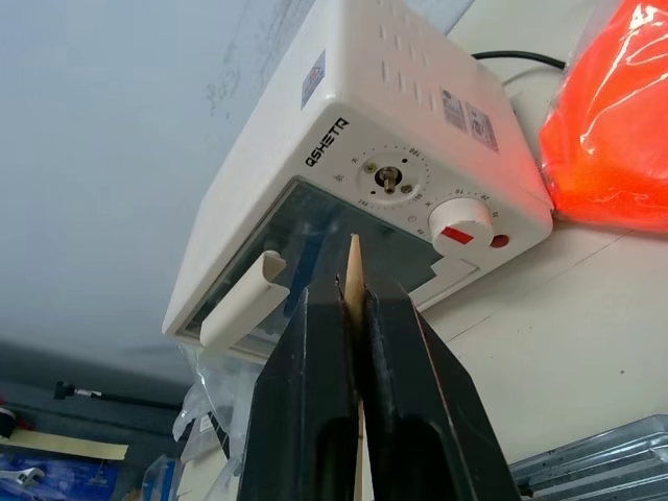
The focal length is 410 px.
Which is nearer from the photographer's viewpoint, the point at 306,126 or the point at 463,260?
the point at 306,126

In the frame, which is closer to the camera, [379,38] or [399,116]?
[399,116]

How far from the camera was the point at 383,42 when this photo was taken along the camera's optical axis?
0.242 m

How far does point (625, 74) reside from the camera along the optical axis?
208 mm

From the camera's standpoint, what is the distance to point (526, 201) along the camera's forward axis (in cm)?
23.9

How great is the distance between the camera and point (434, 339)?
2.80 inches

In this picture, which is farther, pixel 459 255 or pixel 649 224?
pixel 459 255

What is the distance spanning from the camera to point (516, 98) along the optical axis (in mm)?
355

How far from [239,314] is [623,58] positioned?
274 millimetres

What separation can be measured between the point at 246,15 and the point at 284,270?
39.6 cm

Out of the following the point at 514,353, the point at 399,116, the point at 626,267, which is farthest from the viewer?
the point at 514,353

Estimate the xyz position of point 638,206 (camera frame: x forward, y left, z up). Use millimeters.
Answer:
(213, -162, 24)

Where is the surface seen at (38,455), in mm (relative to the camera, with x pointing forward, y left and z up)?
(1015, 719, -507)

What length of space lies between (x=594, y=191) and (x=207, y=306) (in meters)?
0.290

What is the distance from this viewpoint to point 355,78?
0.200 m

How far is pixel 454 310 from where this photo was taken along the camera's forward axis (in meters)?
0.340

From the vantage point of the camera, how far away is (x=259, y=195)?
24.9 cm

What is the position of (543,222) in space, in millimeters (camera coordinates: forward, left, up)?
(249, -131, 17)

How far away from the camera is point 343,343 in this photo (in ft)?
0.219

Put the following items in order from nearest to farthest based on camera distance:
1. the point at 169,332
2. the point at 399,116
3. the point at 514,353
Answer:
the point at 399,116, the point at 514,353, the point at 169,332

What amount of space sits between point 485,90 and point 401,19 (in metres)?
0.080

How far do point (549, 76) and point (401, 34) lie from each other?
0.492ft

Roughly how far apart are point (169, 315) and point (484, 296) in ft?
0.947
